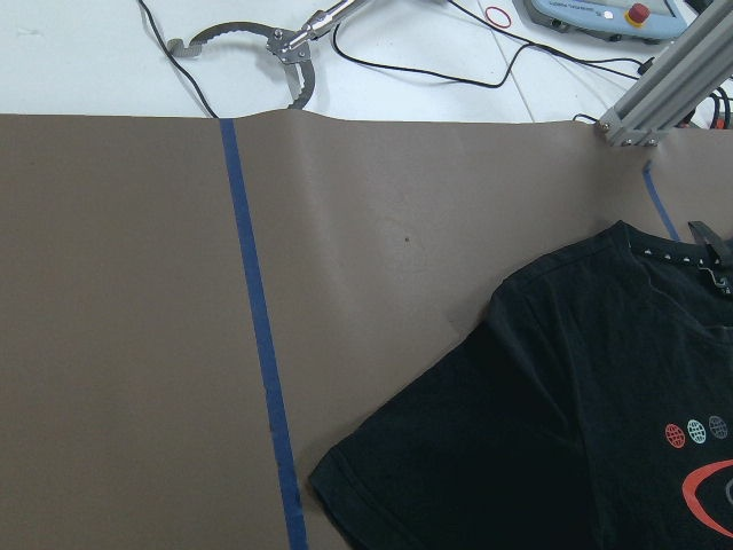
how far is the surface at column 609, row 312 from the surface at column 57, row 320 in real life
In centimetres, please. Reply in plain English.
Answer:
It's about 39.5 cm.
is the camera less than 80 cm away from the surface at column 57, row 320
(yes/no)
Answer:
yes
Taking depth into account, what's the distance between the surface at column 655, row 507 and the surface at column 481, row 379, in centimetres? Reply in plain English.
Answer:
Somewhere around 14.2 cm.
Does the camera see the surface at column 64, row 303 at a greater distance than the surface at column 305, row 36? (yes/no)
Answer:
no
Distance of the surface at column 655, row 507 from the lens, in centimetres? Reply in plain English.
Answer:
It's roughly 35.7 cm from the lens.
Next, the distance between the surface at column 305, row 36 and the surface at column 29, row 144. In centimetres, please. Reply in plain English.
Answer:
Around 33.4 cm.
